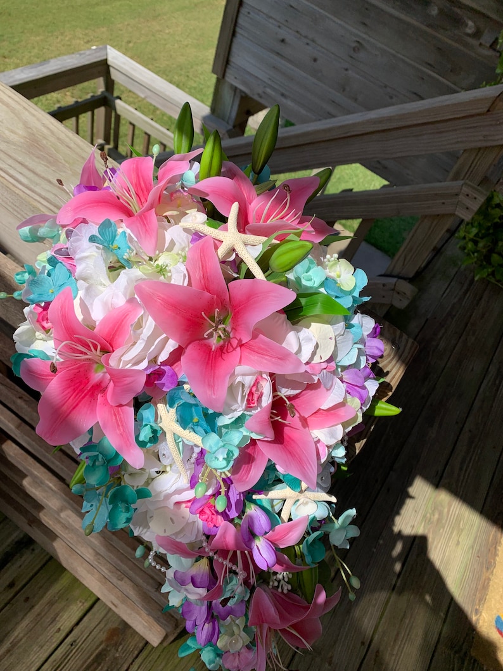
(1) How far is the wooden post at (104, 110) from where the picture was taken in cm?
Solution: 207.1 centimetres
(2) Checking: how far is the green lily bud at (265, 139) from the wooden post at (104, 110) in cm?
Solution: 160.3 centimetres
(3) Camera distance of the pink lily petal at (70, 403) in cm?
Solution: 51.3 centimetres
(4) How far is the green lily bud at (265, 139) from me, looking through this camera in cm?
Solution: 63.3 centimetres
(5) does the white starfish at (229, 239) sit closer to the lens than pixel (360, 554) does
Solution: Yep
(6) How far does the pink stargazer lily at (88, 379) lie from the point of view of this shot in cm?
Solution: 52.4 centimetres
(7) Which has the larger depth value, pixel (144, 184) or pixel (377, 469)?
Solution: Pixel (377, 469)
